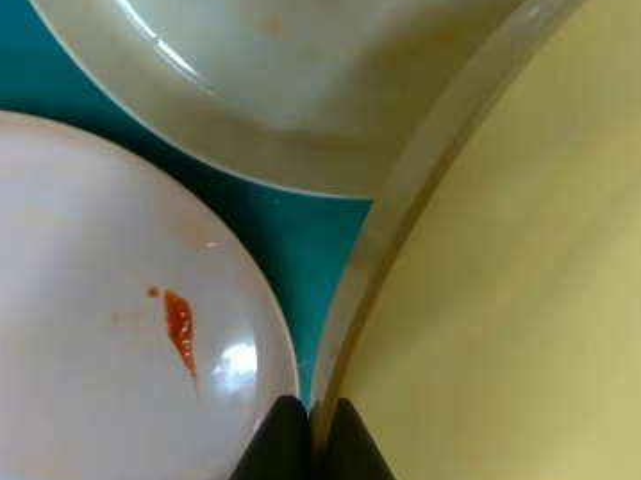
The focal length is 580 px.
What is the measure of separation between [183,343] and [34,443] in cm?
7.6

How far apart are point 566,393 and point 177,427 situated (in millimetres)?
151

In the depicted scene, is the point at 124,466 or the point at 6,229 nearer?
the point at 6,229

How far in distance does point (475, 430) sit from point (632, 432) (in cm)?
3.8

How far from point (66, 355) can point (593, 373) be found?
0.566 ft

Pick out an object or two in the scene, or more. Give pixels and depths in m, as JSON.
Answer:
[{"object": "pale white plate", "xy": [311, 41], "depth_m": 0.164}]

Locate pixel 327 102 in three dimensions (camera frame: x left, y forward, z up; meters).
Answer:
(-0.002, 0.171, 0.041)

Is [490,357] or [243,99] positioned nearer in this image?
[490,357]

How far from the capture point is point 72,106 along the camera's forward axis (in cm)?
17.8

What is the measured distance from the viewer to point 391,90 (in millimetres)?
170

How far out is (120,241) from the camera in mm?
191

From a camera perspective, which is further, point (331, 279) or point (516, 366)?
point (331, 279)

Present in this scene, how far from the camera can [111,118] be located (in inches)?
7.04

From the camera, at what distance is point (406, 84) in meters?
0.170

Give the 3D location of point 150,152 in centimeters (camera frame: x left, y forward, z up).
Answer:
(5.4, 18.2, 2.8)

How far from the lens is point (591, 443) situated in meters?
0.123

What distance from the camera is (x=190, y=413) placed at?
8.53 inches

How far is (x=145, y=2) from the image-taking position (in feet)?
0.506
